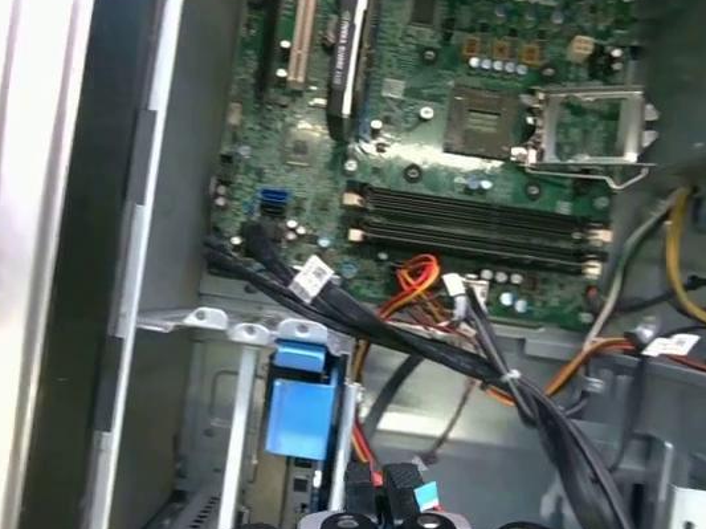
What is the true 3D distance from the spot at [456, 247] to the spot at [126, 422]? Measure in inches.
7.9
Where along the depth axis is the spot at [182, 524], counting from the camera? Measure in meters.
0.274
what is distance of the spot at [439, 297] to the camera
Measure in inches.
11.0
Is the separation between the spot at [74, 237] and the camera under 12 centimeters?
no
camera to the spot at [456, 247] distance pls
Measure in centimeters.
31.4
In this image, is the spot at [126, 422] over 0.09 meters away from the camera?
yes
